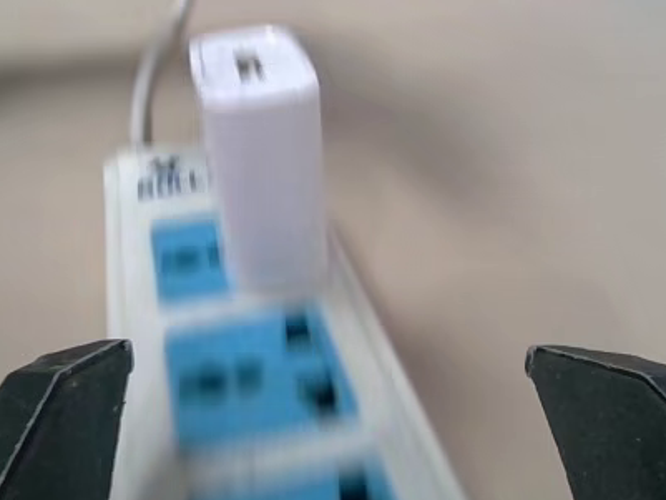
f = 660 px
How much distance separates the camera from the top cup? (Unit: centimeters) I can't spot any top cup.
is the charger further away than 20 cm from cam nope
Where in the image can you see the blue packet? I can't spot any blue packet.
